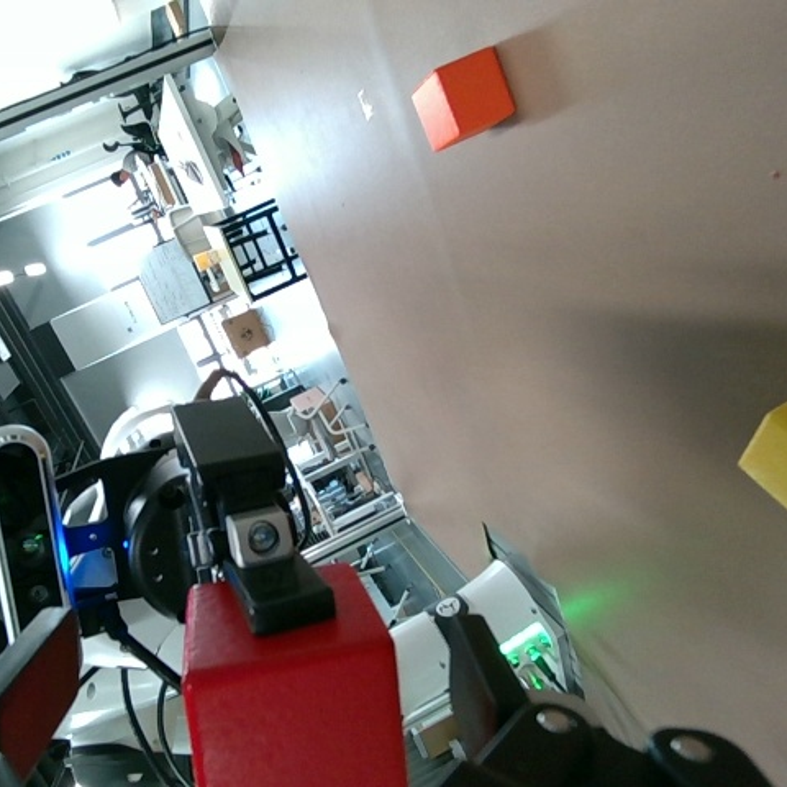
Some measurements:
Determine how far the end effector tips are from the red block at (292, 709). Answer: 2.2 cm
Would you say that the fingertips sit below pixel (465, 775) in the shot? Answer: no
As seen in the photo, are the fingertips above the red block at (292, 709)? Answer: yes
